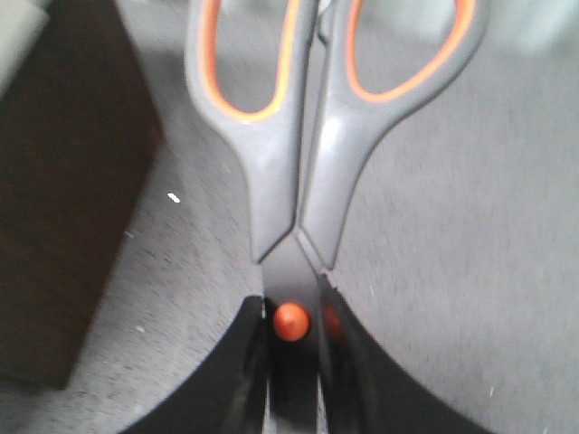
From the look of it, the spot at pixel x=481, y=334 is 38.8 cm from the camera.
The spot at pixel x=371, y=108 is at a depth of 11.2 cm.
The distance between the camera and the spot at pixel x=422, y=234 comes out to 43.3 cm.
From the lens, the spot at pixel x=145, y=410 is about 34.5 cm away.
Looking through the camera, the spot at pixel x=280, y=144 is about 11.2 cm away.
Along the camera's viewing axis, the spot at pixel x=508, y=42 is 56.8 cm out.
